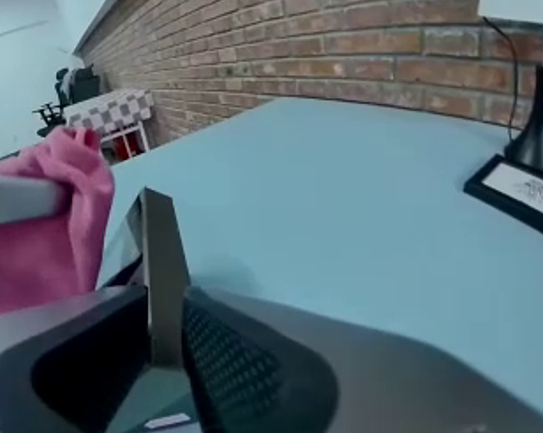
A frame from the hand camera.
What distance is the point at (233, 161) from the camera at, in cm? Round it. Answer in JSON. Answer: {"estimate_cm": 48}
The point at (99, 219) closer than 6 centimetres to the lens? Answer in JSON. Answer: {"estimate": false}
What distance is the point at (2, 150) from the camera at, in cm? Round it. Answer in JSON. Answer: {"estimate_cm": 253}
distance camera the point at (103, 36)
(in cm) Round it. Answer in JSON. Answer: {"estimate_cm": 169}
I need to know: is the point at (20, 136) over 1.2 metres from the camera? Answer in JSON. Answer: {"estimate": true}
